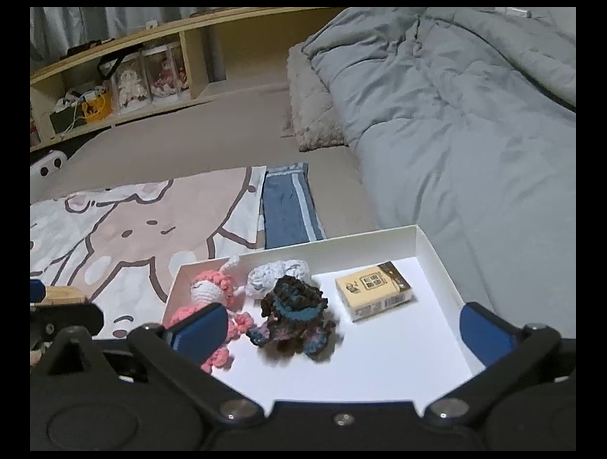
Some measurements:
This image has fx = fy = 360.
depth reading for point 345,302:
40.2 cm
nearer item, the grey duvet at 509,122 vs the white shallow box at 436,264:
The white shallow box
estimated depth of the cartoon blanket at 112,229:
62.4 cm
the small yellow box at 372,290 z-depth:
39.1 cm
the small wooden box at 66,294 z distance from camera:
44.9 cm
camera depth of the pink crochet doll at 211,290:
40.7 cm
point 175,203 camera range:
66.1 cm
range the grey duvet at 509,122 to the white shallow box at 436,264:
25.6 cm
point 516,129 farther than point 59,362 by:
36.0 cm
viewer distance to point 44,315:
15.5 cm
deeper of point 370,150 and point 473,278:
Point 370,150
